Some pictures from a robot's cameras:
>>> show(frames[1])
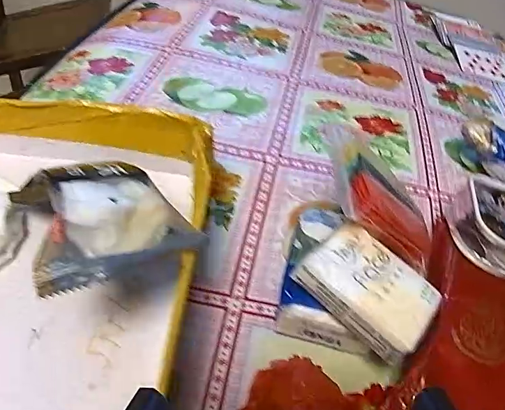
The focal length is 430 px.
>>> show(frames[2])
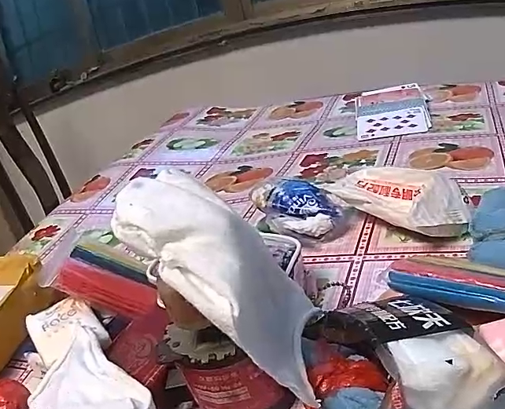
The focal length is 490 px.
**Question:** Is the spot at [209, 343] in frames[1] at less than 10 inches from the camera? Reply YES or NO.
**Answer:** YES

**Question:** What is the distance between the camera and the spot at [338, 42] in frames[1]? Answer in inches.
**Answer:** 19 inches

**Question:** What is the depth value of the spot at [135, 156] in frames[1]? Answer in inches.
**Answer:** 11 inches

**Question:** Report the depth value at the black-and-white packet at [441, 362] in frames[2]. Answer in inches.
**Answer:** 7 inches

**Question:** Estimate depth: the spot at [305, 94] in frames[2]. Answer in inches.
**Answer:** 60 inches

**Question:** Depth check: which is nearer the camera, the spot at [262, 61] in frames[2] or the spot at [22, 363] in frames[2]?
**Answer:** the spot at [22, 363] in frames[2]

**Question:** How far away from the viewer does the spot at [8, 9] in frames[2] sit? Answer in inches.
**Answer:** 80 inches

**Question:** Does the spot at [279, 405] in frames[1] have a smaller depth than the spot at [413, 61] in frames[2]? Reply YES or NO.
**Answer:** YES

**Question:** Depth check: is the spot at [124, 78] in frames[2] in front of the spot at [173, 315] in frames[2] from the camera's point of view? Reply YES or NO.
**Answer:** NO

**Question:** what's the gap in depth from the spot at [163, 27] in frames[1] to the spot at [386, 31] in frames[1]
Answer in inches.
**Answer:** 4 inches

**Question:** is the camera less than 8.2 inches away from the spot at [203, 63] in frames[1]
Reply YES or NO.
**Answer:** NO

